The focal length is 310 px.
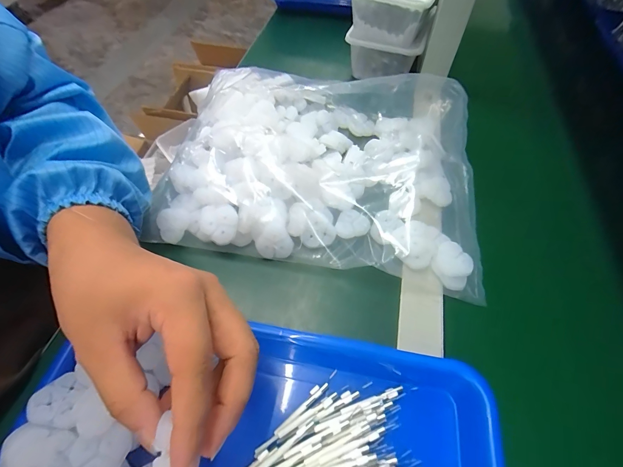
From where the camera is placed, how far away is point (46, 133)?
24.5cm

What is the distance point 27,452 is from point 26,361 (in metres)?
0.083

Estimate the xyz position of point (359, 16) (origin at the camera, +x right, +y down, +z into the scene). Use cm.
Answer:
(6.7, -30.1, 43.1)

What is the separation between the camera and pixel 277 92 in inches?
16.64

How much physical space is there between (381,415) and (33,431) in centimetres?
24.1

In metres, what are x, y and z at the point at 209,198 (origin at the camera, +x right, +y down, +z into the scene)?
(-0.105, -0.037, 0.320)

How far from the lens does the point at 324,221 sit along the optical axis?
1.074 feet

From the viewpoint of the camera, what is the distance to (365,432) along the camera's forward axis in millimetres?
227

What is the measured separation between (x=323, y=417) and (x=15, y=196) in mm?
266

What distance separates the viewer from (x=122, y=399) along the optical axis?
0.522 feet

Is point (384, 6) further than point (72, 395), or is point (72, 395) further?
point (384, 6)

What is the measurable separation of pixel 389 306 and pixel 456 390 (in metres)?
0.087

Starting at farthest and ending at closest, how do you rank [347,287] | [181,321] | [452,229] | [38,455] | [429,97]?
[429,97] → [452,229] → [347,287] → [38,455] → [181,321]

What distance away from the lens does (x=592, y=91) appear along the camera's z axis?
2.110 feet

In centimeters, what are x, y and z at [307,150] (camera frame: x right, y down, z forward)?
(-0.5, -9.2, 34.1)

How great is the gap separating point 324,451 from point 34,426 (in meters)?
0.198

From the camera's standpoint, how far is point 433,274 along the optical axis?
1.017ft

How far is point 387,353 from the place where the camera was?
24.5 cm

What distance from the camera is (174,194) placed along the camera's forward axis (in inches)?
14.09

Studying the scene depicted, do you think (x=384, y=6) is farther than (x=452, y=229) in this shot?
Yes

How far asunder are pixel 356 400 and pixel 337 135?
29.2 cm

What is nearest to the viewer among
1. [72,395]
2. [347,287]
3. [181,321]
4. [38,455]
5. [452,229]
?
[181,321]

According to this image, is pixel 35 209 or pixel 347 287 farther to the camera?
pixel 347 287
